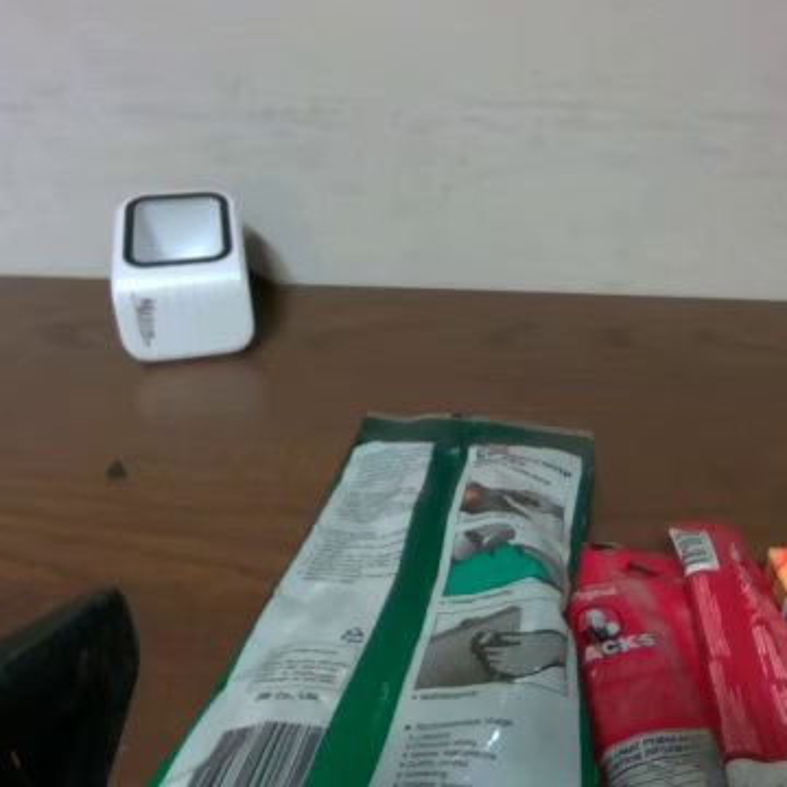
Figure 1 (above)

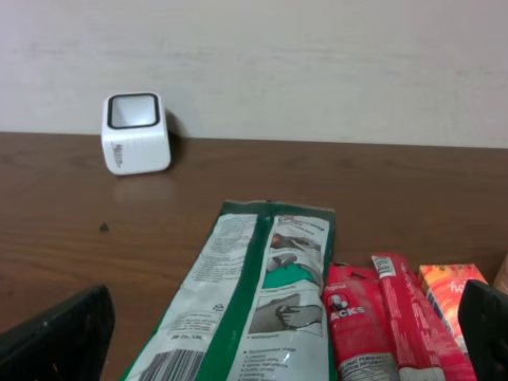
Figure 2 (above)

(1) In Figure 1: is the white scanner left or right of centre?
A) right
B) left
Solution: B) left
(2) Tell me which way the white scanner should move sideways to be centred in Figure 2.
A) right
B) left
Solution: A) right
